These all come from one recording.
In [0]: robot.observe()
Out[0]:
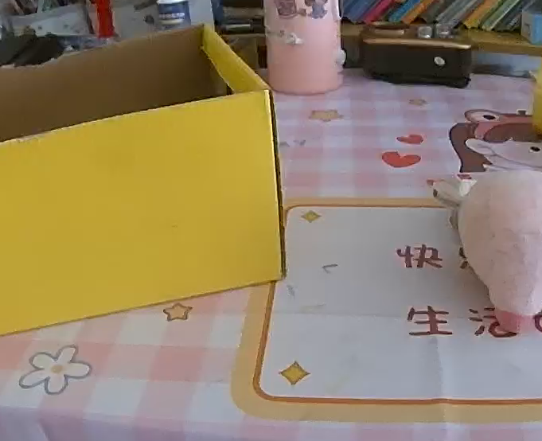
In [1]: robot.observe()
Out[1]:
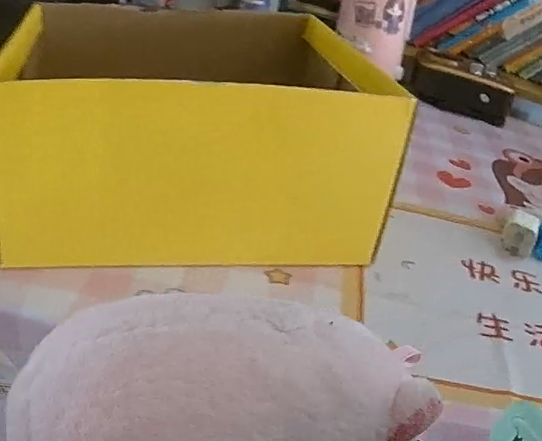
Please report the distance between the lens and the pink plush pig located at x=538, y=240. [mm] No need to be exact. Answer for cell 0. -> 283 millimetres
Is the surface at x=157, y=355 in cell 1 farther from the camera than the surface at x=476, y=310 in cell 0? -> no
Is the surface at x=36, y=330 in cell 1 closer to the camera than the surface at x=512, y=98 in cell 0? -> yes
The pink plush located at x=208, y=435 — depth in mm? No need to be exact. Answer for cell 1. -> 104 millimetres
